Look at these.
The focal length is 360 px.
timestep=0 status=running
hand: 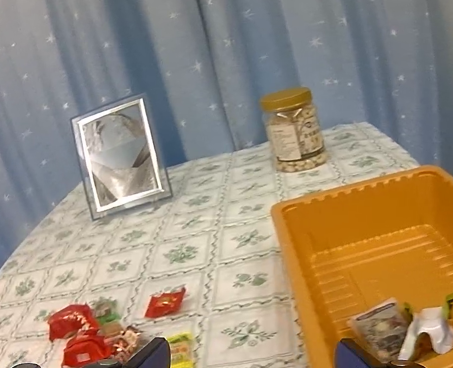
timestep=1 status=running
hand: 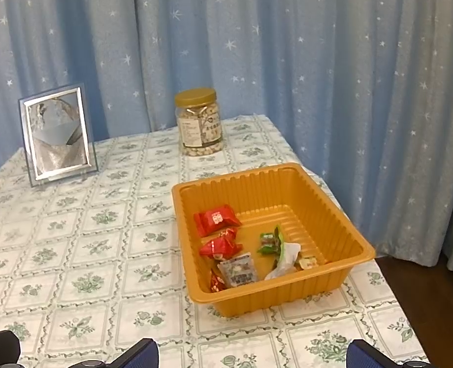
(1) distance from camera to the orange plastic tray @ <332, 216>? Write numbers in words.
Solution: Nineteen inches
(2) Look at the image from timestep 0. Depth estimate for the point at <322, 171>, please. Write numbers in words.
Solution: Twenty-five inches
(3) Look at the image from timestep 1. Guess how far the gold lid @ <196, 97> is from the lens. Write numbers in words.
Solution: Thirty-two inches
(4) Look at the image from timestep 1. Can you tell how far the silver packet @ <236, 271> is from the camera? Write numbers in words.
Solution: Eighteen inches
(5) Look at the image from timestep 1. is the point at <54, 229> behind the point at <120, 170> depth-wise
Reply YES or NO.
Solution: NO
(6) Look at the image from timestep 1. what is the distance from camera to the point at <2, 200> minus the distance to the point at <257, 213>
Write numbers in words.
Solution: Seven inches
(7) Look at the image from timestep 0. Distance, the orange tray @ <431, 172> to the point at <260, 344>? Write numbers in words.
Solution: Eleven inches
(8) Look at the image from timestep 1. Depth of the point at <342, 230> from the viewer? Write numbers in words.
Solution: Eighteen inches
